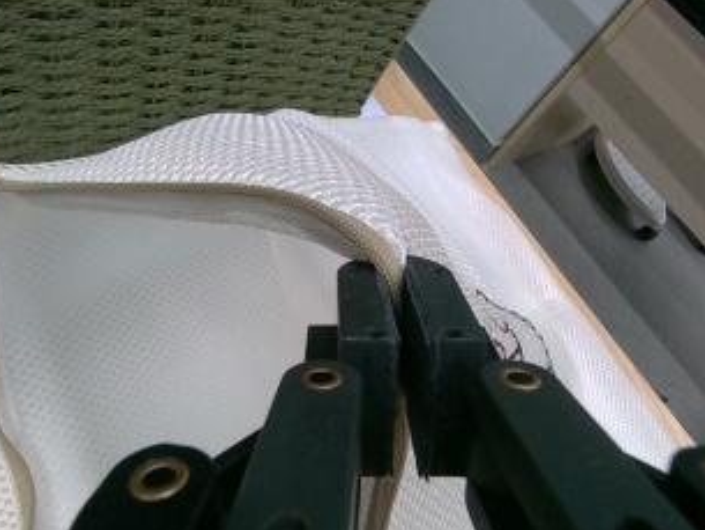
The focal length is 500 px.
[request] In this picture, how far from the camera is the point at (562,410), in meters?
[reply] 0.064 meters
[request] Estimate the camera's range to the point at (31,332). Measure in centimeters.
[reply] 23.0 centimeters
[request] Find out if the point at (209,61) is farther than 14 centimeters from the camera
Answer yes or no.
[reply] yes
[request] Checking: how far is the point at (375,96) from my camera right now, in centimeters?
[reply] 48.4 centimeters
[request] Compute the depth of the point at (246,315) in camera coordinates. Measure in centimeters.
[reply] 28.2 centimeters
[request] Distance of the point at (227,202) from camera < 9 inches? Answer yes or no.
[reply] yes
